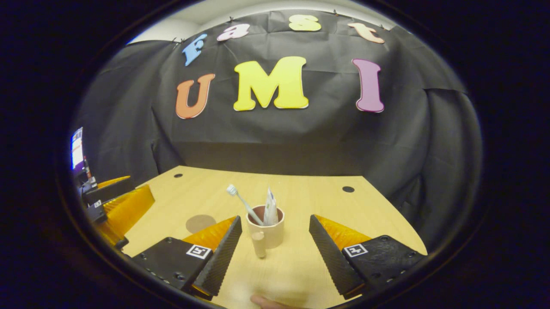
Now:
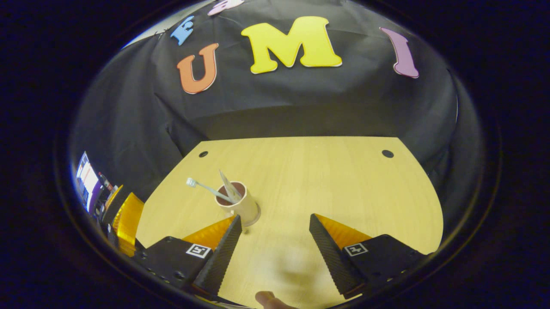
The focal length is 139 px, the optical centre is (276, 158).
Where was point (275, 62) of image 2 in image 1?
[253, 102]
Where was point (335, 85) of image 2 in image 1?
[300, 126]
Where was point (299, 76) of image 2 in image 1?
[271, 116]
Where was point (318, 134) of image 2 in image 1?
[281, 171]
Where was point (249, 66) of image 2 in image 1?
[232, 102]
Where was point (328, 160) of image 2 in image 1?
[286, 192]
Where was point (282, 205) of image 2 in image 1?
hidden
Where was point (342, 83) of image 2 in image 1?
[306, 125]
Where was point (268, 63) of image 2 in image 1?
[248, 102]
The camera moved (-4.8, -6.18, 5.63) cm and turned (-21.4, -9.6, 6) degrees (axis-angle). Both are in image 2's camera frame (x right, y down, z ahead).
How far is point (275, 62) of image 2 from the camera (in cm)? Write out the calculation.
In image 1: (253, 102)
Lens distortion: too large to triangulate
Depth ≈ 38.8 cm
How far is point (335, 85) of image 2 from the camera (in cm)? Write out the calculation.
In image 1: (300, 126)
Lens distortion: too large to triangulate
Depth ≈ 38.0 cm
